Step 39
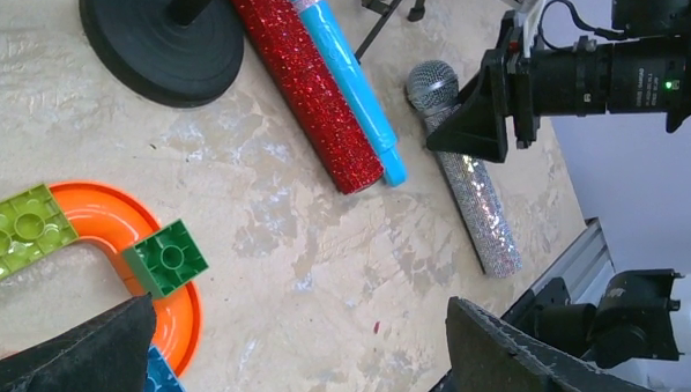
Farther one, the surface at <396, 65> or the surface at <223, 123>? the surface at <396, 65>
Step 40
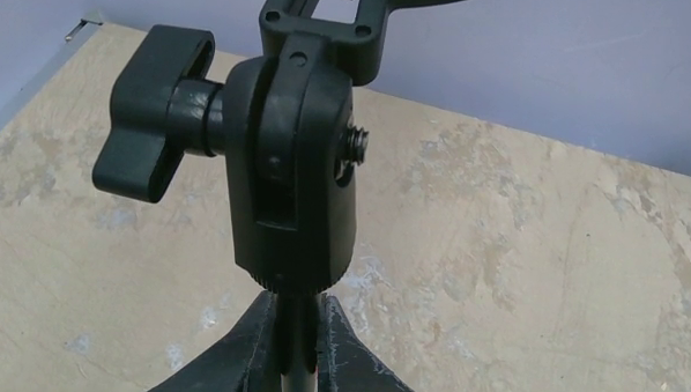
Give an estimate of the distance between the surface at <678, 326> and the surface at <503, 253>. 14.7 cm
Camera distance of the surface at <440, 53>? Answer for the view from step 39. 58.6 cm
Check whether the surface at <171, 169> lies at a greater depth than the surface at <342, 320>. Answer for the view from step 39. no
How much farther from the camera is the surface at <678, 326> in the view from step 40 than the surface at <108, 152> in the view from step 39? 11.1 cm
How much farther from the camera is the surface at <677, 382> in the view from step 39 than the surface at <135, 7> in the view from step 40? 18.9 cm
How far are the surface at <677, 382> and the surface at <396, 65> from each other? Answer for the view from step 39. 67.4 cm
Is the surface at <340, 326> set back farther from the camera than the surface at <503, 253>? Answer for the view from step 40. no
